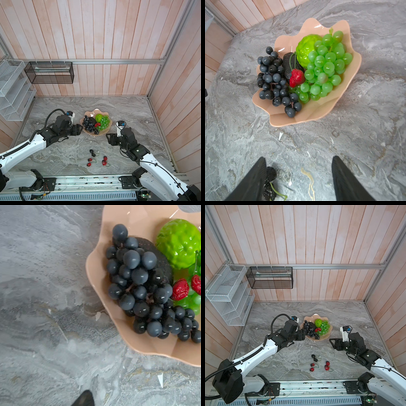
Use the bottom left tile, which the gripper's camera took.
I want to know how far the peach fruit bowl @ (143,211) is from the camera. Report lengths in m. Around 0.26 m
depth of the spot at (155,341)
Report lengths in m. Around 0.22 m
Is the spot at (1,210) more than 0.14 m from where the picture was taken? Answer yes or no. Yes
